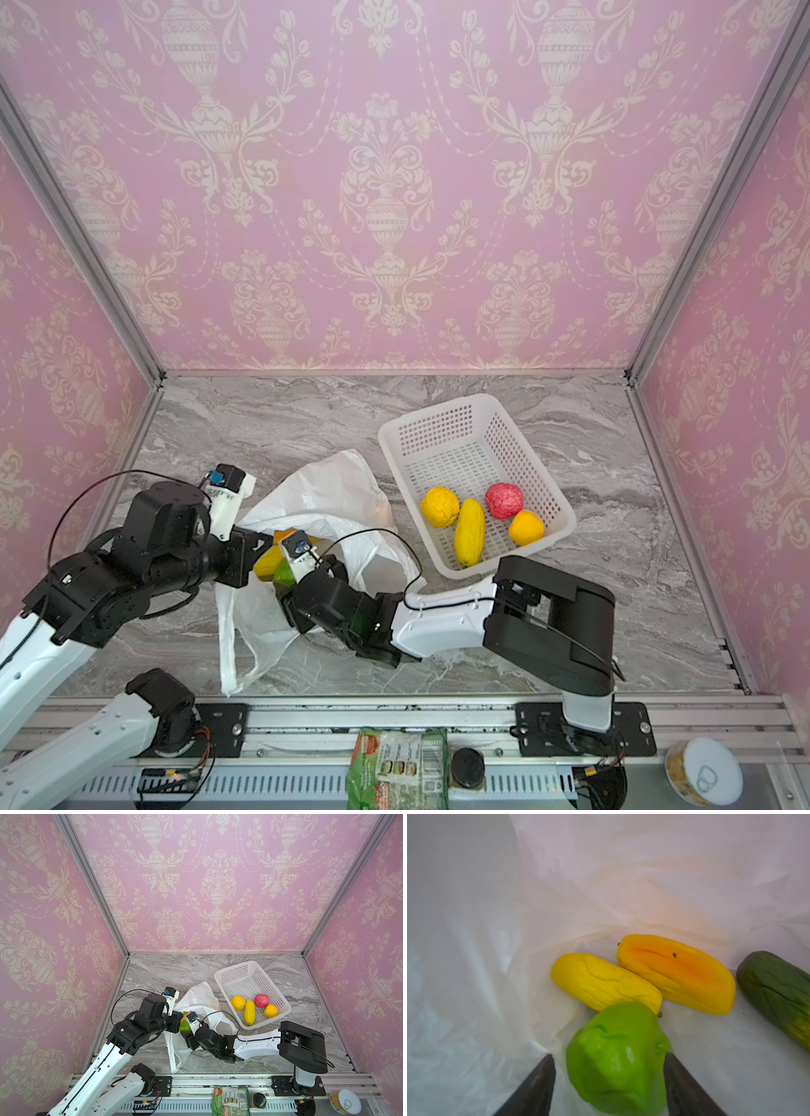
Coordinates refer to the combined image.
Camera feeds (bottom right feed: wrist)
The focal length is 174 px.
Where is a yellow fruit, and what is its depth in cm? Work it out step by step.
Position in the image: (605, 985)
Endpoints: (554, 965), (659, 1011)
Span in the image = √((659 - 554)² + (1011 - 965)²) = 115 px
Actual span ≈ 12.2 cm
Depth = focal length × actual span / span in the image = 174 × 12.2 / 115 = 18.5 cm
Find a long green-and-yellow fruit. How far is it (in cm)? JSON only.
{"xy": [798, 1001], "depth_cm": 14.6}
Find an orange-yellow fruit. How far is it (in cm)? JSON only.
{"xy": [677, 974], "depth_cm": 17.4}
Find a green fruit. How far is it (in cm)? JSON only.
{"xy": [616, 1060], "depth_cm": 10.7}
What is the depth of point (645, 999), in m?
0.167
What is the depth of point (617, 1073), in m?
0.105
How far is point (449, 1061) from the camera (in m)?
0.195
